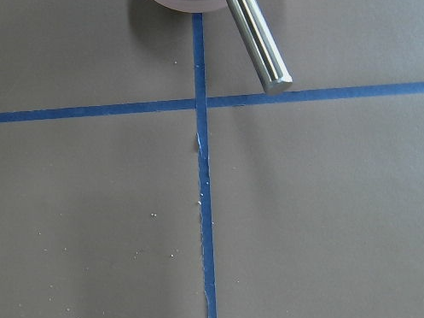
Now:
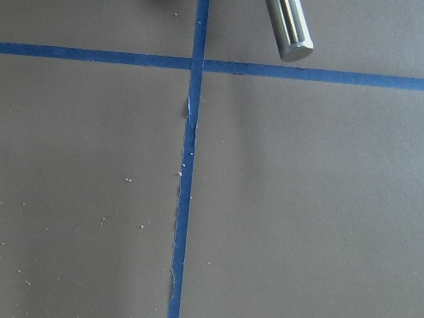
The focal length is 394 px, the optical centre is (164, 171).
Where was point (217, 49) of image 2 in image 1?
[216, 86]
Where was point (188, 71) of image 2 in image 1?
[194, 110]
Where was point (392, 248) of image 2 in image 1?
[413, 246]
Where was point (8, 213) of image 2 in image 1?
[52, 258]
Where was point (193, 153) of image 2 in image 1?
[208, 182]
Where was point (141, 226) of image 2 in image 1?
[171, 256]
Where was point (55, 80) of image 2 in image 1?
[79, 136]
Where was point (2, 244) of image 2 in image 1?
[51, 286]
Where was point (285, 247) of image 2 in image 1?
[308, 258]
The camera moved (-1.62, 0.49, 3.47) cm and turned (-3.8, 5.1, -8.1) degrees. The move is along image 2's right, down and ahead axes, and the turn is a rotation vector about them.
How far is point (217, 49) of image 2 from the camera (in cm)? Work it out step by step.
In image 1: (216, 86)
Lens distortion: small
Corrected for the turn = (216, 86) rotated by (3.8, -5.1, 8.1) degrees = (195, 65)
Disparity in x = 195 − 217 = -22 px
Pixels from centre = 195 − 164 = 31 px
Depth = (focal length × move right − pixels from centre × move ahead) ÷ disparity = (394 × (-1.62) − 31 × 3.47) ÷ (-22) = (-638.28 − 107.57) ÷ (-22) = -745.85 ÷ (-22) = 33.9 cm
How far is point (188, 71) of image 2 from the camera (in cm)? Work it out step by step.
In image 1: (194, 110)
Lens distortion: small
Corrected for the turn = (194, 110) rotated by (3.8, -5.1, 8.1) degrees = (169, 86)
Disparity in x = 169 − 188 = -19 px
Pixels from centre = 169 − 164 = 5 px
Depth = (focal length × move right − pixels from centre × move ahead) ÷ disparity = (394 × (-1.62) − 5 × 3.47) ÷ (-19) = (-638.28 − 17.35) ÷ (-19) = -655.63 ÷ (-19) = 34.5 cm
